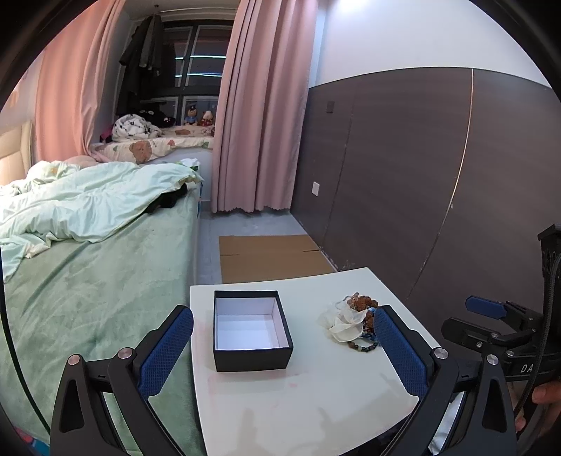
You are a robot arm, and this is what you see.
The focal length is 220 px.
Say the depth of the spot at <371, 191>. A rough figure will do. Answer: 98 cm
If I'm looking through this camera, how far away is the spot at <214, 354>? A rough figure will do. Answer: 23 cm
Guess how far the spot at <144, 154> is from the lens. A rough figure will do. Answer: 137 cm
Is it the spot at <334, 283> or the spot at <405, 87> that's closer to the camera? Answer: the spot at <334, 283>
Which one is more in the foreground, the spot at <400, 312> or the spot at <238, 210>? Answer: the spot at <400, 312>
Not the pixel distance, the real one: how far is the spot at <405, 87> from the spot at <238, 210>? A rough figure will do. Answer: 162 cm
